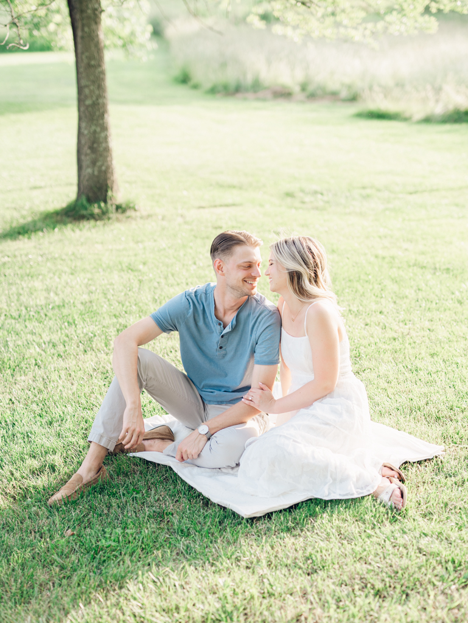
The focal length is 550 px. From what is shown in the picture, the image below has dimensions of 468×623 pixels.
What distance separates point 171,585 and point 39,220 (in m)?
8.13

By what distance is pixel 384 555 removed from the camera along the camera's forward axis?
8.84 ft

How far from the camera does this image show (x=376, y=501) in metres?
3.07

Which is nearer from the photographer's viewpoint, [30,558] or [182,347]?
[30,558]

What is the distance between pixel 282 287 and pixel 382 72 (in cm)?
2376

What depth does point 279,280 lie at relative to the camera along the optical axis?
3305mm

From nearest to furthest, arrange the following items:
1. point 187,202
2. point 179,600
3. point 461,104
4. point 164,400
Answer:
1. point 179,600
2. point 164,400
3. point 187,202
4. point 461,104

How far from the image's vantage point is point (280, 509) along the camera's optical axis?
308 centimetres

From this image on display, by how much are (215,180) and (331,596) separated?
1092 centimetres

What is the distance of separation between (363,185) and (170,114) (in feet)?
42.2

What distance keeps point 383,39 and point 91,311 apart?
90.4 feet

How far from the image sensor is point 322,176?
12.6 metres

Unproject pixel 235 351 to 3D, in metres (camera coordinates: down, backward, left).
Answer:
(0.27, -3.57, -0.01)

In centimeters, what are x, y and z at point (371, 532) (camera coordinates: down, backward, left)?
(115, -283, -71)

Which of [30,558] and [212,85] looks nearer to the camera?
[30,558]

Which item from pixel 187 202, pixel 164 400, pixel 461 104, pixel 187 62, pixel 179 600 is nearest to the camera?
pixel 179 600

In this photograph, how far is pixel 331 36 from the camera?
10.9 meters

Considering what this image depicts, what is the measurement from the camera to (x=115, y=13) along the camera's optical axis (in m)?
12.9

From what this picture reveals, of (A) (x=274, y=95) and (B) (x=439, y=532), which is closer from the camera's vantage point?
(B) (x=439, y=532)

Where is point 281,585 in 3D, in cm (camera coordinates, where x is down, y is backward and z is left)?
(129, -256, -22)

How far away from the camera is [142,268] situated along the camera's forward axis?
23.8 feet

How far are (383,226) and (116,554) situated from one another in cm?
747

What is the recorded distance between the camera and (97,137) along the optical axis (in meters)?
9.32
